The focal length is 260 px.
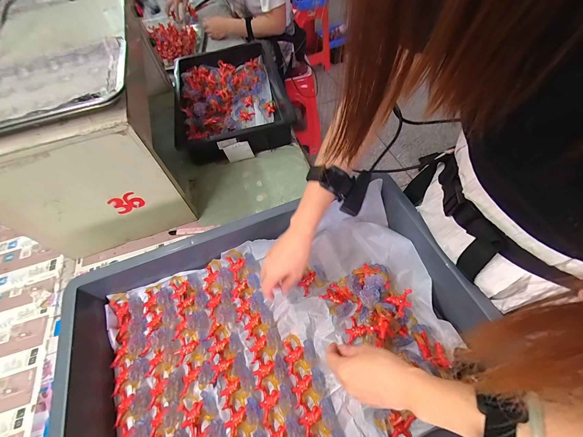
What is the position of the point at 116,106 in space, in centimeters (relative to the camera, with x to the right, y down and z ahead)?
(-27.2, -17.4, 40.2)

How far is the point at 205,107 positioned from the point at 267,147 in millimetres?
234

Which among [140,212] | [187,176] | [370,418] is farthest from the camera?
[187,176]

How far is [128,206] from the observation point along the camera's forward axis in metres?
0.528

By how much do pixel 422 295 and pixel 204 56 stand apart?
0.976m

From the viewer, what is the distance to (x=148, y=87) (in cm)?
85.3

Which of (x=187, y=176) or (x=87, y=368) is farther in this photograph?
(x=187, y=176)

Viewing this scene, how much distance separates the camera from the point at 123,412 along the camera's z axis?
1.306 feet

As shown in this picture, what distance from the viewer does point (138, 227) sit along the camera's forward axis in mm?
587

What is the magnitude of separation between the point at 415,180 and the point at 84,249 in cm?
70.7

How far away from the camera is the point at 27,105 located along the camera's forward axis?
0.426 metres

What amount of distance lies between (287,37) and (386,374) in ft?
4.597

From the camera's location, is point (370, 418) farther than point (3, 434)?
No

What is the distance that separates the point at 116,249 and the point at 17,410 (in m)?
0.311

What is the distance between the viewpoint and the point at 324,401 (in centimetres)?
38.3

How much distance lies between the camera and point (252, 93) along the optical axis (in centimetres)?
87.8

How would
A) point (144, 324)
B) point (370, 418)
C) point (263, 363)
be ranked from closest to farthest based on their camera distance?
1. point (370, 418)
2. point (263, 363)
3. point (144, 324)

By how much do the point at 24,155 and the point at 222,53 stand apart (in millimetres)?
727

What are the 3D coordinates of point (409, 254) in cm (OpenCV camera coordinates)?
(21.5, 6.5, 47.0)

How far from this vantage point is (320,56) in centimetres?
235.5

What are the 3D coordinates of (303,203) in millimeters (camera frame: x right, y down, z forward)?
(19, -23, 395)

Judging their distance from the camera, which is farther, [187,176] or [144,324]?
[187,176]

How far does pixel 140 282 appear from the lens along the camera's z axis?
495 mm
